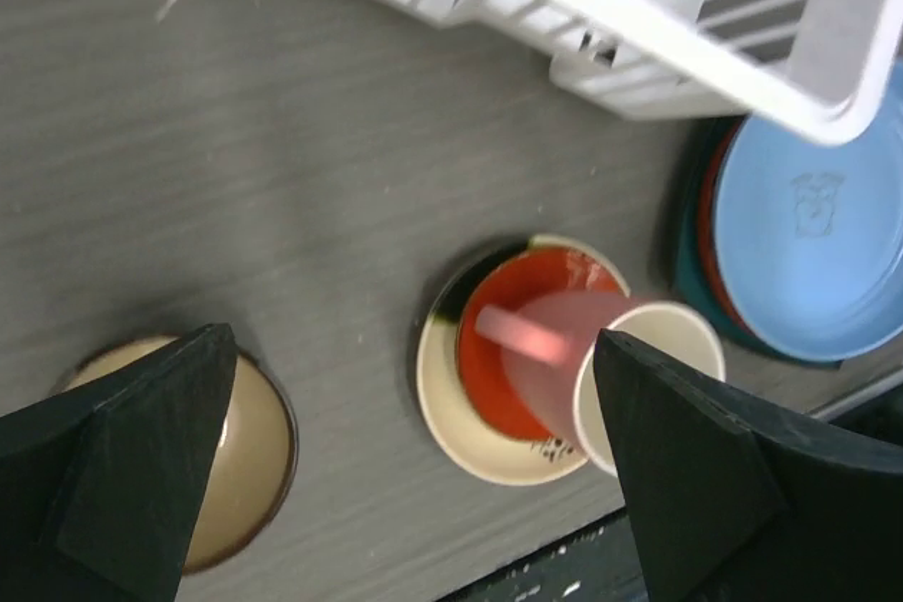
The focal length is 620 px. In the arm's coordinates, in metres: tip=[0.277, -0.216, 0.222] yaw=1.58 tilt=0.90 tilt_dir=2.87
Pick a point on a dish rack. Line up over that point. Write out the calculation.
Dish rack: at (707, 43)
Where the gripper would land: (293, 284)
Error right in the image ≈ 0.140 m
Error up in the image ≈ 0.101 m
Image right, in the arm's axes = (cos(yaw), sin(yaw)) = (cos(1.58), sin(1.58)) = (-0.009, 1.000)
Image up, in the arm's axes = (-sin(yaw), cos(yaw)) = (-1.000, -0.009)
Move = error right · image right + error up · image up = 0.140 · (-0.009, 1.000) + 0.101 · (-1.000, -0.009) = (-0.102, 0.139) m
Goal = tip + move = (0.277, -0.216) + (-0.102, 0.139) = (0.175, -0.077) m
Distance to move = √((-0.102)² + 0.139²) = 0.172 m
Lined up to begin with (within 0.02 m)? 0.172 ≥ 0.02, so no
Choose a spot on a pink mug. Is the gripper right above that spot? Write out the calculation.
Pink mug: at (546, 333)
Where the gripper would land: (293, 284)
Error right in the image ≈ 0.098 m
Error up in the image ≈ -0.018 m
Image right, in the arm's axes = (cos(yaw), sin(yaw)) = (cos(1.58), sin(1.58)) = (-0.009, 1.000)
Image up, in the arm's axes = (-sin(yaw), cos(yaw)) = (-1.000, -0.009)
Move = error right · image right + error up · image up = 0.098 · (-0.009, 1.000) + (-0.018) · (-1.000, -0.009) = (0.017, 0.098) m
Goal = tip + move = (0.277, -0.216) + (0.017, 0.098) = (0.294, -0.118) m
Distance to move = √(0.017² + 0.098²) = 0.099 m
Lined up (within 0.02 m)? 0.099 ≥ 0.02, so no
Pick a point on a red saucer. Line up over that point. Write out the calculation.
Red saucer: at (551, 268)
Where the gripper would land: (293, 284)
Error right in the image ≈ 0.149 m
Error up in the image ≈ 0.008 m
Image right, in the arm's axes = (cos(yaw), sin(yaw)) = (cos(1.58), sin(1.58)) = (-0.009, 1.000)
Image up, in the arm's axes = (-sin(yaw), cos(yaw)) = (-1.000, -0.009)
Move = error right · image right + error up · image up = 0.149 · (-0.009, 1.000) + 0.008 · (-1.000, -0.009) = (-0.009, 0.149) m
Goal = tip + move = (0.277, -0.216) + (-0.009, 0.149) = (0.268, -0.067) m
Distance to move = √((-0.009)² + 0.149²) = 0.149 m
Lined up to begin with (within 0.02 m)? 0.149 ≥ 0.02, so no
